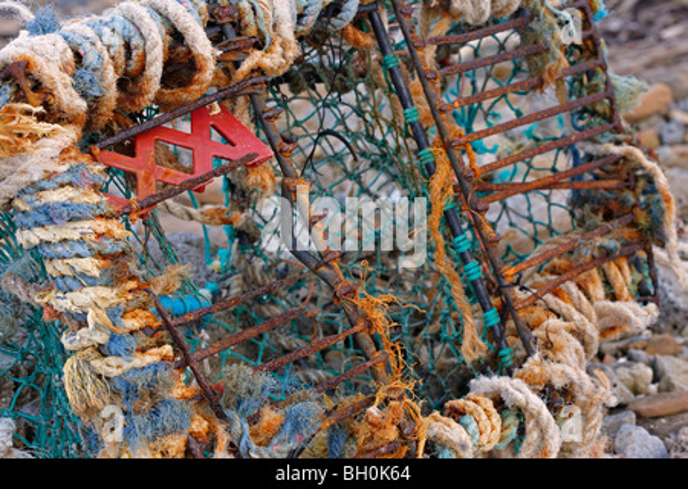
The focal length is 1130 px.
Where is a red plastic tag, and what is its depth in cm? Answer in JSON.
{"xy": [190, 142], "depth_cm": 101.7}
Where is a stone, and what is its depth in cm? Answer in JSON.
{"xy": [638, 443], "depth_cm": 124.7}
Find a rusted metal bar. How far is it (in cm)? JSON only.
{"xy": [305, 257], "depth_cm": 106.1}
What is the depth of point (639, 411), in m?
1.331
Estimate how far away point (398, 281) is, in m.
1.350
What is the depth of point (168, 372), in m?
0.955
